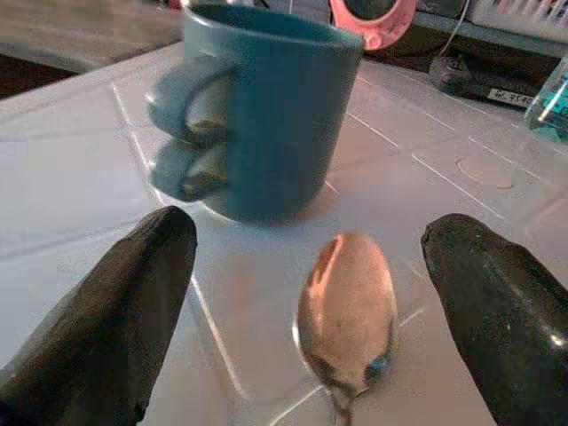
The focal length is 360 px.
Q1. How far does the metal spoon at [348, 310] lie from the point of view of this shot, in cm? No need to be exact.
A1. 13 centimetres

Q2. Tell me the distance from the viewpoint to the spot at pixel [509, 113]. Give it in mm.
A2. 449 millimetres

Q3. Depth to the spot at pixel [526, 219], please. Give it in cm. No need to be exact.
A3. 24 centimetres

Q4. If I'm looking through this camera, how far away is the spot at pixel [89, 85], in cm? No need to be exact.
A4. 29 centimetres

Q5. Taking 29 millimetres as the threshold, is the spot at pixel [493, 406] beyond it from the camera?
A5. yes

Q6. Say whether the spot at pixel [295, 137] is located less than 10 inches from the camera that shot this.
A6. yes

